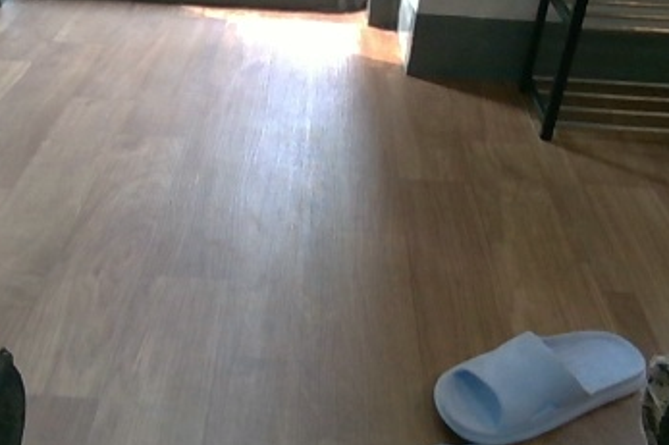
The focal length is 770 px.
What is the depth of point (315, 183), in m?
1.085
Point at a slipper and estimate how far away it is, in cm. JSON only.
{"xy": [523, 390], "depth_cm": 72.5}
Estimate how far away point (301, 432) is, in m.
0.717
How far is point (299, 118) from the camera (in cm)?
126.4
